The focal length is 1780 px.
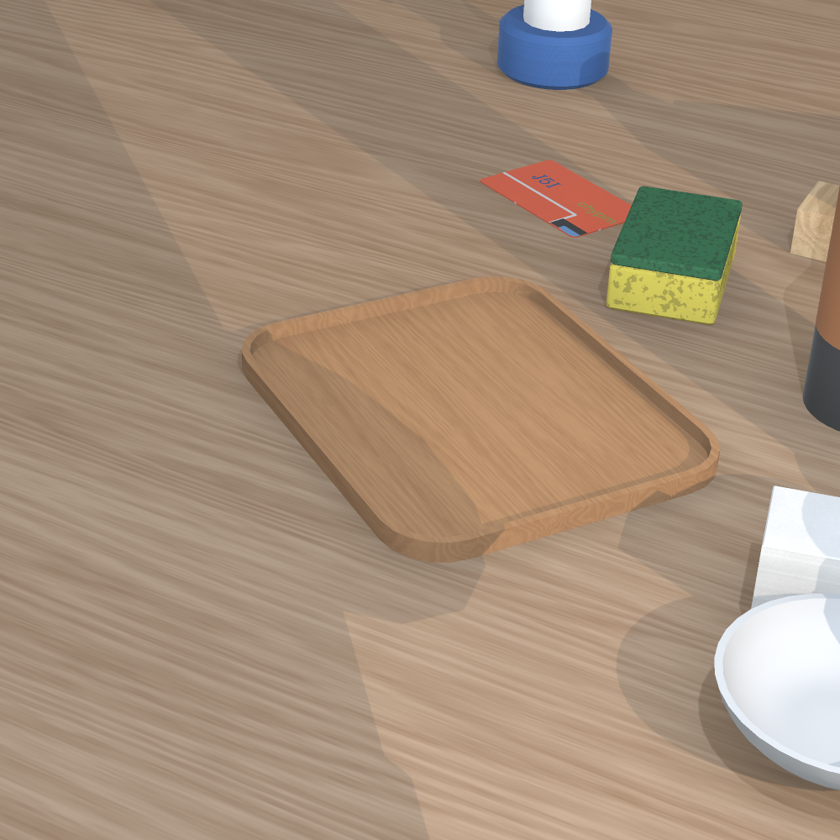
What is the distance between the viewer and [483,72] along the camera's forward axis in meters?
1.167

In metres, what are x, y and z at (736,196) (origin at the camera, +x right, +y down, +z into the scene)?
(0.182, -0.128, 1.022)

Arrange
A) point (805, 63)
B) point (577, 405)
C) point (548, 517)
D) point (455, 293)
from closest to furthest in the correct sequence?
1. point (548, 517)
2. point (577, 405)
3. point (455, 293)
4. point (805, 63)

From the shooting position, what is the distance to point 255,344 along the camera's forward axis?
2.789 ft

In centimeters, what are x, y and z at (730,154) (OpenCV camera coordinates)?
(18.7, -15.9, 107.0)

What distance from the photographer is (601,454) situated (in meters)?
0.786

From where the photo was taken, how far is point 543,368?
0.847m

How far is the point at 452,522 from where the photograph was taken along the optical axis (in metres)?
0.739

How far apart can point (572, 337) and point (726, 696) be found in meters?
0.290

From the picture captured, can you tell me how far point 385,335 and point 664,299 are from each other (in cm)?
14.2

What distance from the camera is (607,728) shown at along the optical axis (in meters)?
0.642

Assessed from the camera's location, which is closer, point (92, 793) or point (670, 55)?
point (92, 793)

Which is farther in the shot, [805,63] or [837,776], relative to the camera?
[805,63]

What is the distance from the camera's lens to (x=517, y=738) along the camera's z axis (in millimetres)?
636

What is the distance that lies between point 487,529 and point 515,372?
0.137 m

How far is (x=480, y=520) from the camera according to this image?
2.433 ft

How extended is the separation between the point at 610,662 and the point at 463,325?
25.3cm
